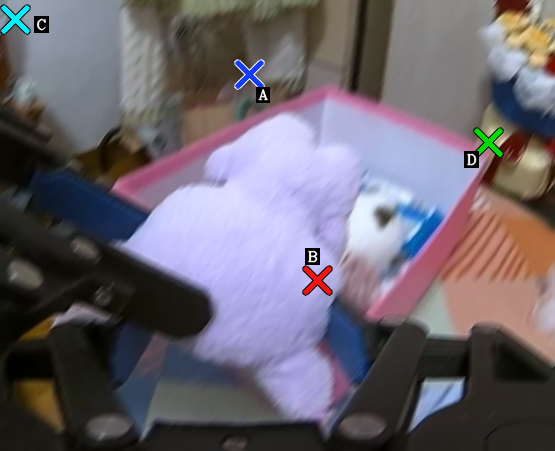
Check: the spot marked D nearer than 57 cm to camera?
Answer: no
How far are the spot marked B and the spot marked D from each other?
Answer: approximately 79.1 cm
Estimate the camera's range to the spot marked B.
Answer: approximately 13.6 cm
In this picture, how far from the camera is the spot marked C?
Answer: approximately 112.0 cm
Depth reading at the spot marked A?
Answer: approximately 139.1 cm
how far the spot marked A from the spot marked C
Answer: approximately 84.3 cm
